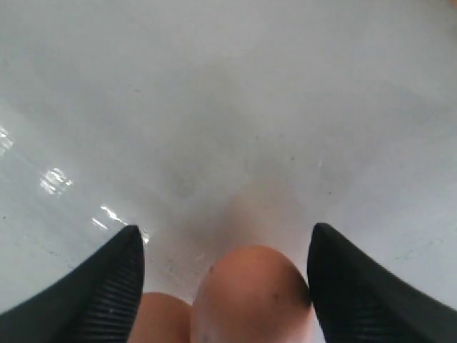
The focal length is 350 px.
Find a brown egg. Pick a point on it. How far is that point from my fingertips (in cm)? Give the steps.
Where the fingertips would meet: pixel (225, 250), depth ≈ 12.0 cm
Brown egg: pixel (253, 296), depth ≈ 10.0 cm
Forward = object depth - fingertip depth = 10.0 - 12.0 = -2.0 cm
Right of the fingertips ≈ 0.8 cm
Down from the fingertips ≈ 0.8 cm
Total distance = √(forward² + right² + down²) = √((-2.0)² + 0.8² + 0.8²) = 2.3 cm
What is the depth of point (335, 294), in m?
0.097
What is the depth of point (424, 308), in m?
0.073
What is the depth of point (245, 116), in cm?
11.8
